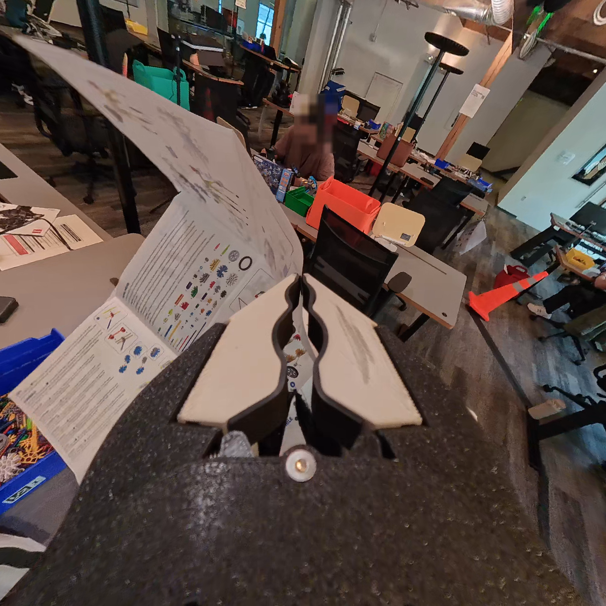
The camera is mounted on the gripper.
quick q: the spot at (67, 415) under 0.68 m from the cam? Answer yes or no.
Yes.

Guess how far the spot at (529, 415) is from the lens. (in m)
Around 2.16 m.

I'd like the distance from the camera to the spot at (148, 75). (in m)
Around 2.31 m.

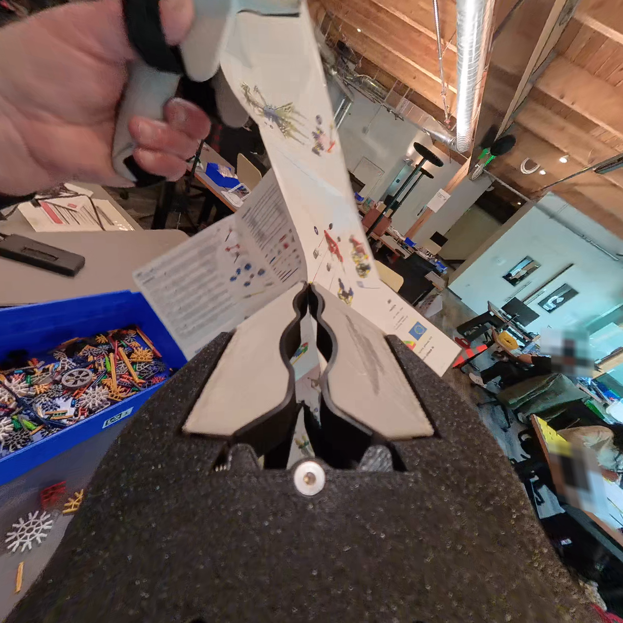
quick q: the spot at (152, 41) under 0.072 m from the cam? Answer yes or no.
No.

Guess how far the spot at (510, 433) is from the lens. (in m)
Around 3.43 m.

I'd like the distance from the camera to the spot at (214, 189). (in m)
Around 2.16 m.

